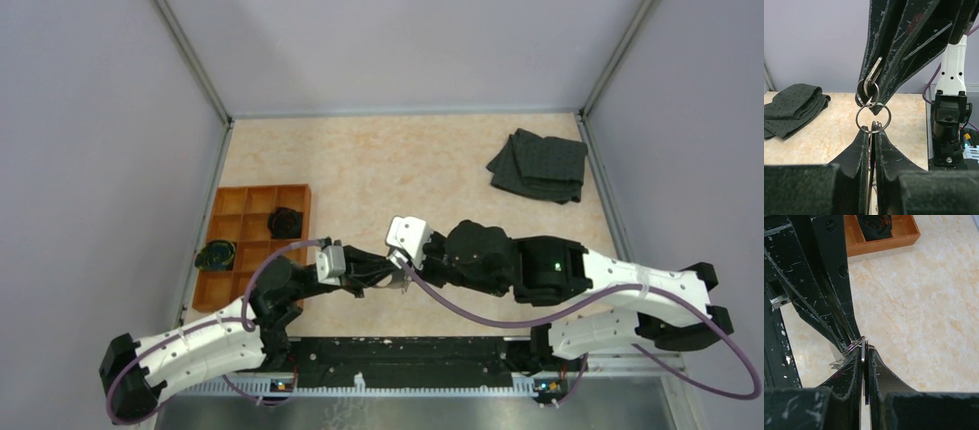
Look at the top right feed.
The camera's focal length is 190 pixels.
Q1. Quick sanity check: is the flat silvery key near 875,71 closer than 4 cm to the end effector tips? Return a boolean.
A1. False

